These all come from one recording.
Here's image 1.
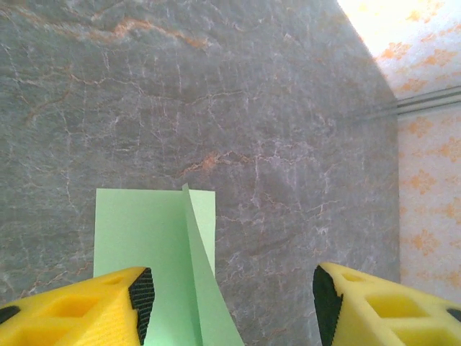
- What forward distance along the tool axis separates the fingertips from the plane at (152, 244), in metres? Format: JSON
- {"result_m": 0.081}
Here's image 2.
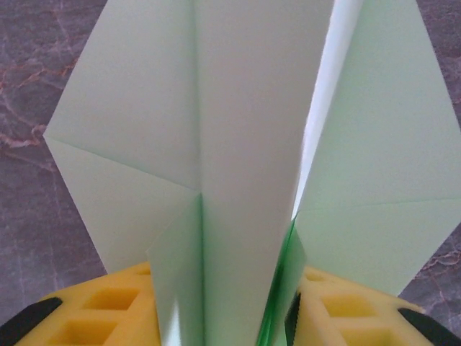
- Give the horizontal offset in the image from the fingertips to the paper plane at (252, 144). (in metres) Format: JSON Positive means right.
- {"right_m": 0.007}
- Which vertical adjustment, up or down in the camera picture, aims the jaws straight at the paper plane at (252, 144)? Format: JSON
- {"result": "up"}
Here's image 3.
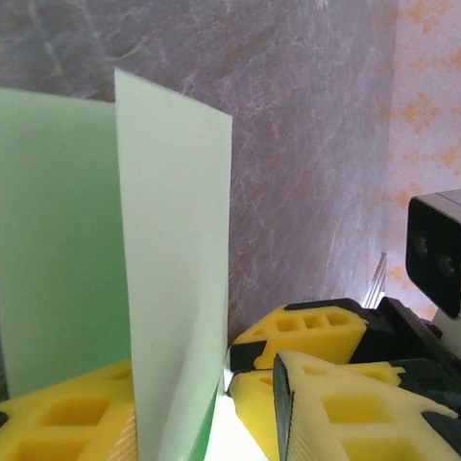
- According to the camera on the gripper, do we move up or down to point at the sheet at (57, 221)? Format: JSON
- {"result": "up"}
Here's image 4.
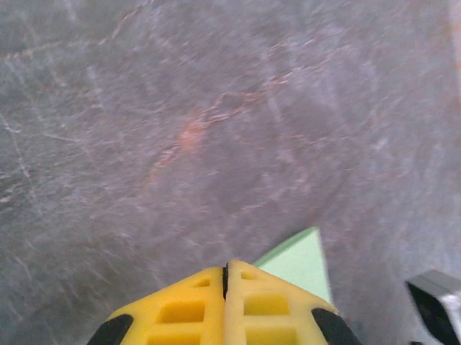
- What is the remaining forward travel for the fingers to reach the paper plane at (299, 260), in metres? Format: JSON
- {"result_m": 0.059}
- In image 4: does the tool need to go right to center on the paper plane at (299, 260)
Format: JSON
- {"result": true}
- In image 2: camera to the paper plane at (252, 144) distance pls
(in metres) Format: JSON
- {"result_m": 0.098}
